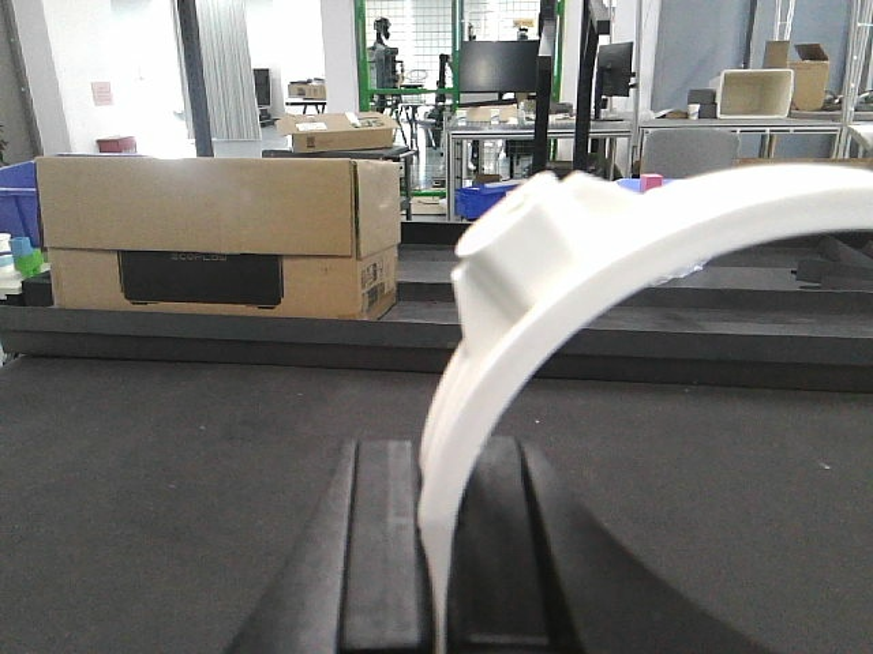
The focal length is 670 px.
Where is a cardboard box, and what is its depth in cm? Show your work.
Position in the image: (238, 237)
Opposite edges: (46, 235), (399, 239)
Span in pixels = sqrt((399 - 46)**2 + (239 - 235)**2) = 353 px
Actual span ~ 51.4 cm
Depth = focal length * actual span / span in pixels = 670 * 51.4 / 353 = 97.6 cm
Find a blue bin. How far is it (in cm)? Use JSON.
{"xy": [22, 221], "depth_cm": 158.0}
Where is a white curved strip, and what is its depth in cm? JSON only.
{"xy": [562, 251], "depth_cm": 8.3}
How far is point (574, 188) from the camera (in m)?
0.091
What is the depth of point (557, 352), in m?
0.888
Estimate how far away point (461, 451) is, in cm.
8.4
